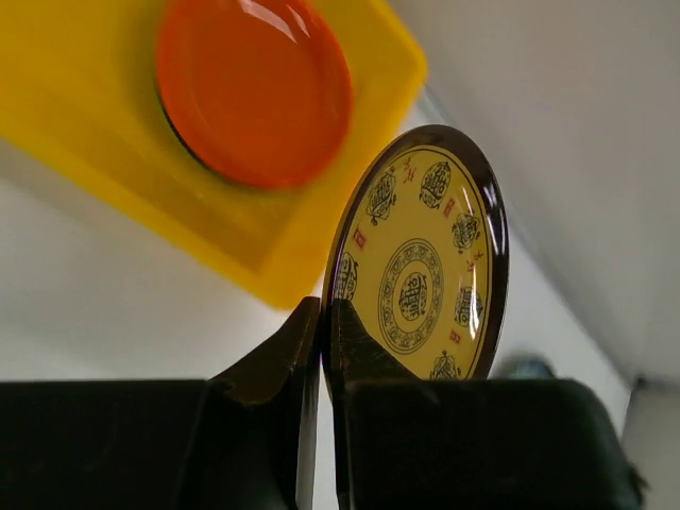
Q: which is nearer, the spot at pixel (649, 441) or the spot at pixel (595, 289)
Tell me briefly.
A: Closer: the spot at pixel (595, 289)
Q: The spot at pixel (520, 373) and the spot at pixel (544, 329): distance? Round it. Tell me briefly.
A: Around 0.08 m.
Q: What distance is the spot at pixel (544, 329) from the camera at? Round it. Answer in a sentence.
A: Its depth is about 0.58 m.
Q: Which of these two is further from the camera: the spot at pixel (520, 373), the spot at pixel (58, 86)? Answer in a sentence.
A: It would be the spot at pixel (520, 373).
